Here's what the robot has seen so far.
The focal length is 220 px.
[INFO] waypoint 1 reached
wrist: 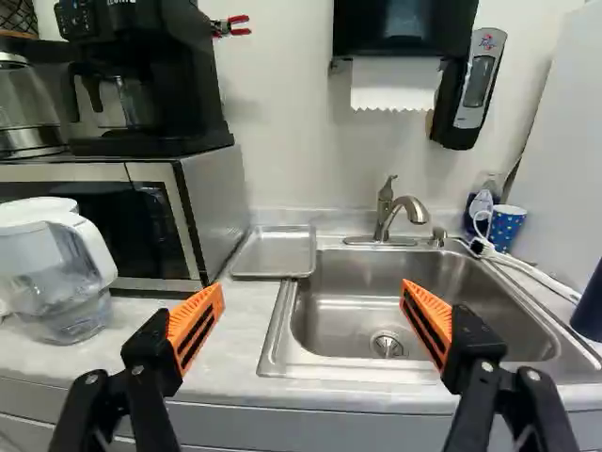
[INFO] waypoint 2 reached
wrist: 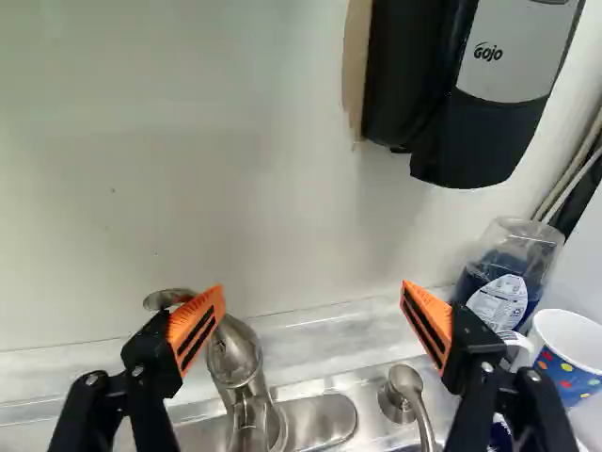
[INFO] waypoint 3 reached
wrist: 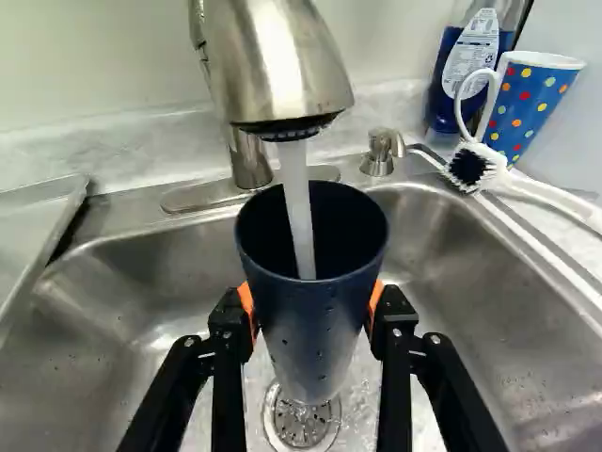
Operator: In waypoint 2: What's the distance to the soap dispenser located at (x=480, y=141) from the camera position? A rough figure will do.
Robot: 154 mm
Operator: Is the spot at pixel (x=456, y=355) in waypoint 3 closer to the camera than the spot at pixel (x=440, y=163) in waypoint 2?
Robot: yes
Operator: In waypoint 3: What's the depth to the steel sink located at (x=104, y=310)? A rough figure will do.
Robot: 301 mm
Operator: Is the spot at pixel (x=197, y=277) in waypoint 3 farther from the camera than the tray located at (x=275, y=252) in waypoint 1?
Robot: no
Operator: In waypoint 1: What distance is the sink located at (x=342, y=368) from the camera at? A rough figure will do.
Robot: 387 mm
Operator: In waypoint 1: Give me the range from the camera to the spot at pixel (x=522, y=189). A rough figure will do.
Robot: 687 mm
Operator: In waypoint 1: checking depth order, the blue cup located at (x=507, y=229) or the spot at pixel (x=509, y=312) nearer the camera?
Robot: the spot at pixel (x=509, y=312)
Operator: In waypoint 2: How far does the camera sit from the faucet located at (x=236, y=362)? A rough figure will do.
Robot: 190 mm
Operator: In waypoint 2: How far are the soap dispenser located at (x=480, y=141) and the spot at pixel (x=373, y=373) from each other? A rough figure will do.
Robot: 347 mm
